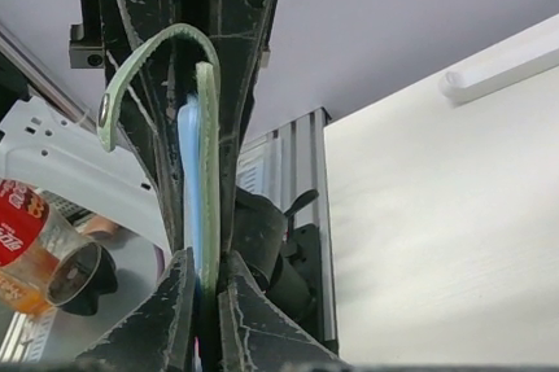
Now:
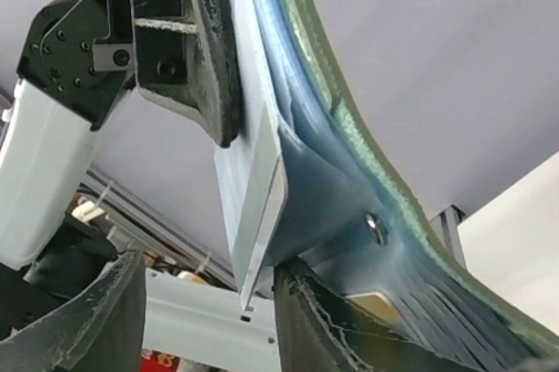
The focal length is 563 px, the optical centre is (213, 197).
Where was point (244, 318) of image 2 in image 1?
[144, 185]
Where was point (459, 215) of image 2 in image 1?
[327, 118]
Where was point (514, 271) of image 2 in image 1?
[366, 176]
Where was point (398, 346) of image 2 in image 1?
on the gripper
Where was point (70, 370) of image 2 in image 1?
on the gripper
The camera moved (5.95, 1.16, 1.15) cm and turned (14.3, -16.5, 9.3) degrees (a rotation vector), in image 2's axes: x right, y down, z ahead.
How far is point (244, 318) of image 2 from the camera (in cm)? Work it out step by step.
Match in image 1: (144, 185)
Lens distortion: small
With the camera's turn undone = (144, 185) rotated by (-14.3, 16.5, -9.3) degrees = (319, 327)
Shift in x = 319 - 244 = 75 px
Pixels from centre = 319 - 213 = 106 px
Depth = (focal length · move right - pixels from centre · move ahead) / shift = (563 · 5.95 - 106 · 1.15) / 75 = (3349.85 - 121.9) / 75 = 3227.95 / 75 = 43.0 cm
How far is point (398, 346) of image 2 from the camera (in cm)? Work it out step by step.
Match in image 1: it moves with the camera, so can't triangulate
Depth by eye ≈ 8.4 cm
